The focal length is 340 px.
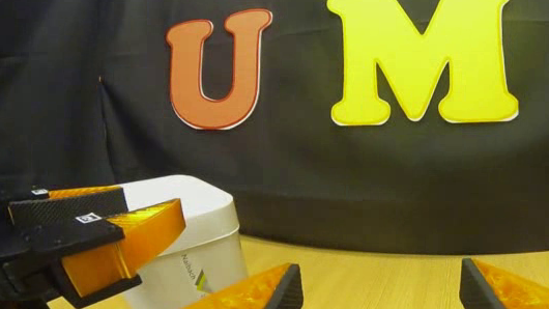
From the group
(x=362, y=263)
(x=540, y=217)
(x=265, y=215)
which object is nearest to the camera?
(x=540, y=217)

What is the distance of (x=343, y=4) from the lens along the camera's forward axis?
609 millimetres

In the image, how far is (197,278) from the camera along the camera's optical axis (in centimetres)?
41.0

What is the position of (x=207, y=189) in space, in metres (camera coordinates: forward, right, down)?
(0.507, -0.105, 0.061)

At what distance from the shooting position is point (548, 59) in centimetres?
42.9

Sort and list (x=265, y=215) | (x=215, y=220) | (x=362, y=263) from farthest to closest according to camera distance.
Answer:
(x=265, y=215)
(x=362, y=263)
(x=215, y=220)

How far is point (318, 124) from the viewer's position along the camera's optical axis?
26.88 inches

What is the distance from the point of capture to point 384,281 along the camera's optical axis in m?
0.599

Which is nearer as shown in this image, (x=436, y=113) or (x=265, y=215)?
(x=436, y=113)

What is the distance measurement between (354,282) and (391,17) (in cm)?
60.7

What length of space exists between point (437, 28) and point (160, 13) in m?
0.804

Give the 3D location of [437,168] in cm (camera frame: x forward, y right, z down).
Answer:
(58.0, 30.9, 3.6)

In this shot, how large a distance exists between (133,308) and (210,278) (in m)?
0.135

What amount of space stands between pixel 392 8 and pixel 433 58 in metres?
0.143

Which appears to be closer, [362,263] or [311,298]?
[311,298]

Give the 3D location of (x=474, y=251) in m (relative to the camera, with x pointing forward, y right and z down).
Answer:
(0.604, 0.417, 0.257)

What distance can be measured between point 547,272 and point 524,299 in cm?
62.6

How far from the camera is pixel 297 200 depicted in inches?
29.39

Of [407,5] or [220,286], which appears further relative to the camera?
[407,5]

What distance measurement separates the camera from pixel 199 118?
86.2 centimetres

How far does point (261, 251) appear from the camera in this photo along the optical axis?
794mm

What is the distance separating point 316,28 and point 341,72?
0.125 m

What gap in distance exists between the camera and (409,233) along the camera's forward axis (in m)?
0.656
